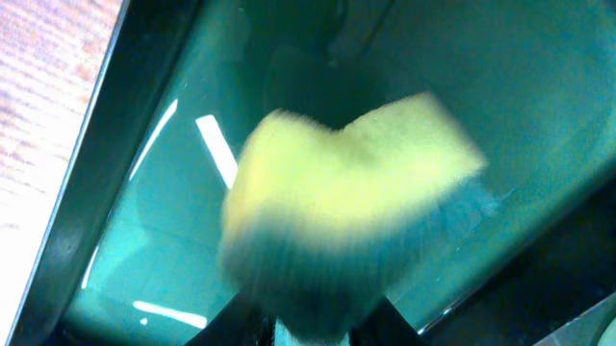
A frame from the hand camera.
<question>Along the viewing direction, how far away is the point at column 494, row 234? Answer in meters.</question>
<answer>0.155 meters</answer>
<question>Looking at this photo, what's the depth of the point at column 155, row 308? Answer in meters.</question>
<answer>0.162 meters</answer>
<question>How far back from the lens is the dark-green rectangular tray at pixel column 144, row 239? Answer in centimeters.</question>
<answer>14.1 centimeters</answer>
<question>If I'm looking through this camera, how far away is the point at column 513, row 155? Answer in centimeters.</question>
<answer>13.4 centimeters</answer>
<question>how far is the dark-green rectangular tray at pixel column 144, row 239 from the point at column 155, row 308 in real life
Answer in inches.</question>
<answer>1.8 inches</answer>
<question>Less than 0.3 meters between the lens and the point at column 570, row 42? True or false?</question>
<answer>True</answer>
